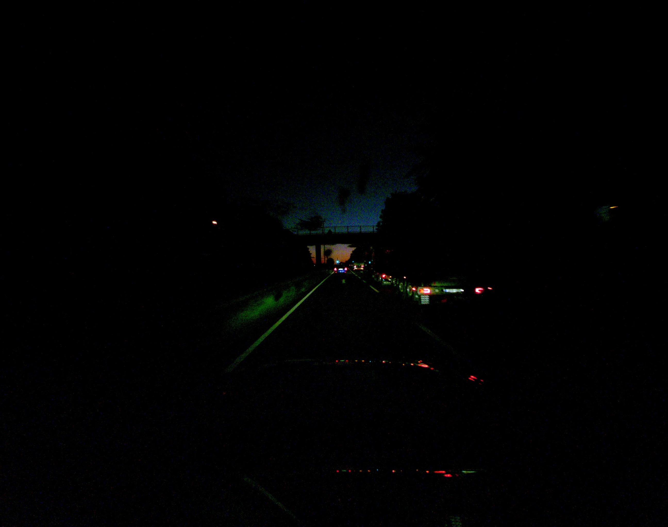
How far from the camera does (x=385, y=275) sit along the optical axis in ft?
47.7

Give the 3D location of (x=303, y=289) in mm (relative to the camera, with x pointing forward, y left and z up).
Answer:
(13614, 1913, -1489)

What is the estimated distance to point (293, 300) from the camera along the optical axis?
1014 centimetres

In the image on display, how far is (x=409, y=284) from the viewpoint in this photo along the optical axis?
356 inches

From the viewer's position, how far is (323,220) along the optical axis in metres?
55.1

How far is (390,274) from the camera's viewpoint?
12614mm

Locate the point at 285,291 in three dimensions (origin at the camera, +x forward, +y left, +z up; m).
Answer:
(8.78, 1.86, -1.02)

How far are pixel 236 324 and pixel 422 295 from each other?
546 centimetres

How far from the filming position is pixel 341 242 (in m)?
39.7

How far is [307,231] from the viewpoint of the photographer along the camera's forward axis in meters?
35.9

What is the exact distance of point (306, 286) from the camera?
15.0 m

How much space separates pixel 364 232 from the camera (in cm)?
3535

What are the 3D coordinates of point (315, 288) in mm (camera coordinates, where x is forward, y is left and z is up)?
(14944, 1365, -1558)

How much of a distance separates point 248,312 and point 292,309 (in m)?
2.44
